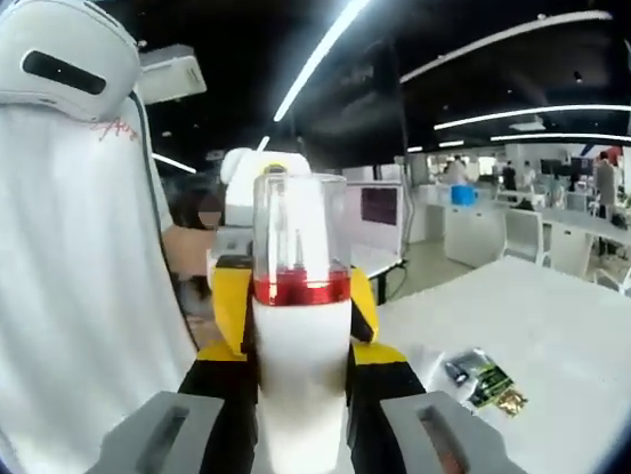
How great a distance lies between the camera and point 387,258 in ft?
2.42

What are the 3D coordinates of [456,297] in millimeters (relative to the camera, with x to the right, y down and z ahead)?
(481, 205, 700)

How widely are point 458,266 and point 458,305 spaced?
92.91 inches

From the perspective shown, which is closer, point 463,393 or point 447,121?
point 463,393

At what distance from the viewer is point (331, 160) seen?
2.702 ft

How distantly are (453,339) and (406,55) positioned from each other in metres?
3.28

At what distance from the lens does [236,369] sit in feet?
0.25

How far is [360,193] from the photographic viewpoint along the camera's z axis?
0.84 meters

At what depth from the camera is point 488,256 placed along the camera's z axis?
2.18m

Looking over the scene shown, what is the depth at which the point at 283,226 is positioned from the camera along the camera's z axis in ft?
0.27

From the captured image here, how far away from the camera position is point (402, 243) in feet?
2.38

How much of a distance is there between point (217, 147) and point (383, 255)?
14.002 feet

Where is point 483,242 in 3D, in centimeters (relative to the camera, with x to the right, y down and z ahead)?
(187.4, 7.0, 222.6)

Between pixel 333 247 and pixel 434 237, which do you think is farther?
pixel 434 237

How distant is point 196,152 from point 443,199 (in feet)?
14.02

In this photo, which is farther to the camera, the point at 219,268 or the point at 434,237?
the point at 434,237

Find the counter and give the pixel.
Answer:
(558, 347)

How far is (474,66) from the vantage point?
7.175 ft
